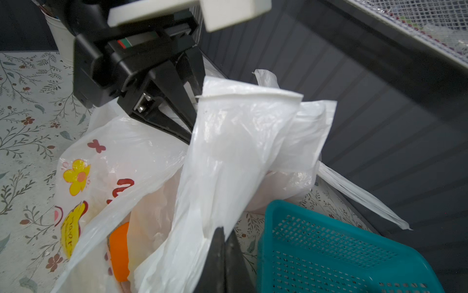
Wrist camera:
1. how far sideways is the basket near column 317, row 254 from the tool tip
194mm right
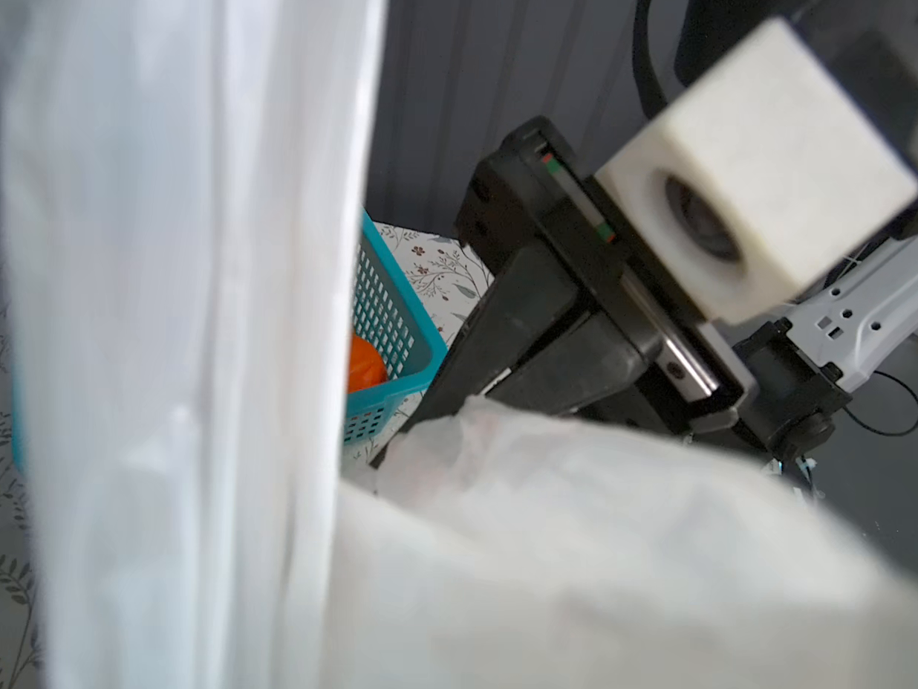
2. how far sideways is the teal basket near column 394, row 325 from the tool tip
46mm left
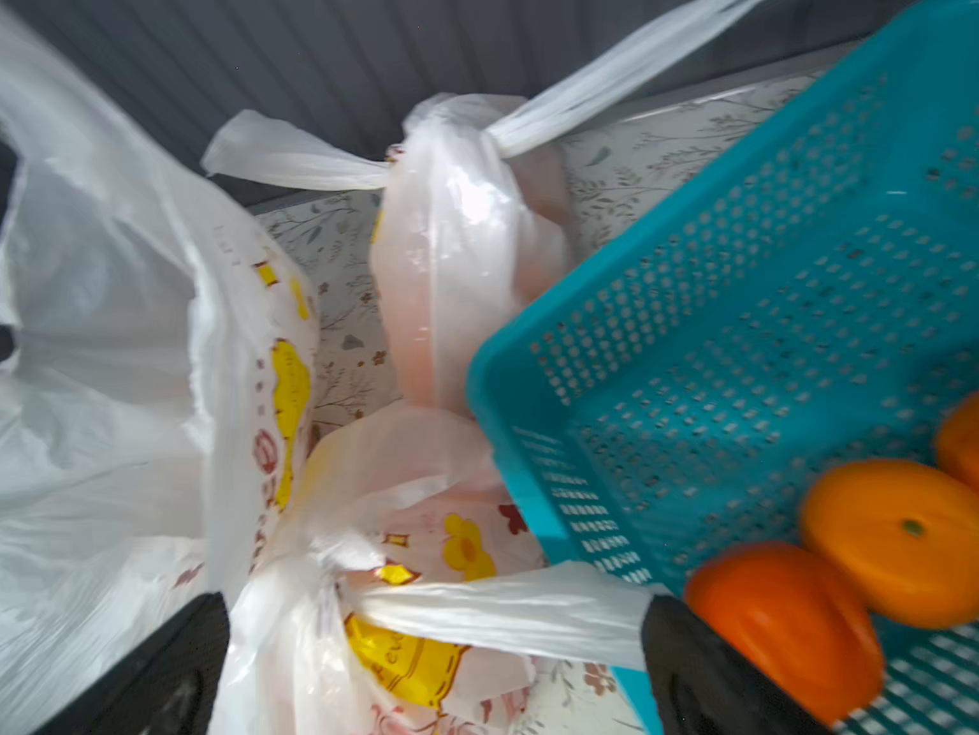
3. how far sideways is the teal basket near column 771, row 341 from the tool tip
228mm right
